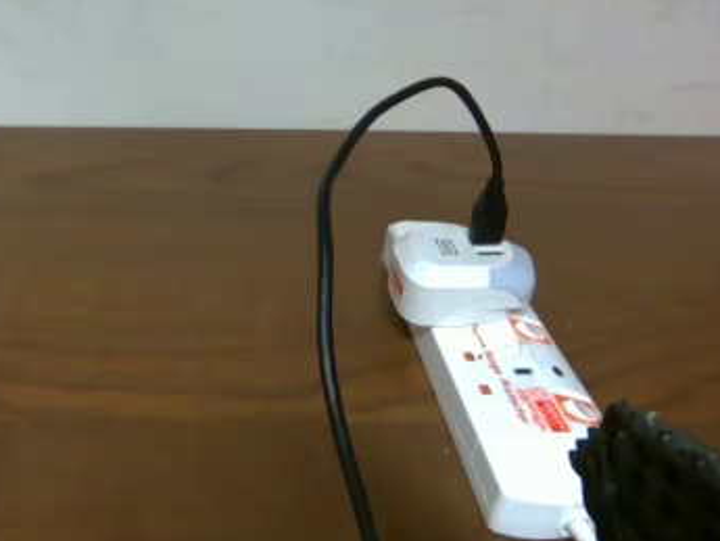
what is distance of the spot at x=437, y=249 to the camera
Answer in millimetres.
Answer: It's about 357 millimetres away.
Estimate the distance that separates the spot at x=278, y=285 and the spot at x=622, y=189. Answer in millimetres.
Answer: Just about 308 millimetres.
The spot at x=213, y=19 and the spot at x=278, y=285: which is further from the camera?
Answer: The spot at x=213, y=19 is more distant.
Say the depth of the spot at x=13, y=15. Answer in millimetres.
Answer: Maybe 512 millimetres.
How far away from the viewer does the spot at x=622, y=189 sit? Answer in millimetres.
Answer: The depth is 573 millimetres.
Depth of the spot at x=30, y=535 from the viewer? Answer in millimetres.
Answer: The depth is 253 millimetres.
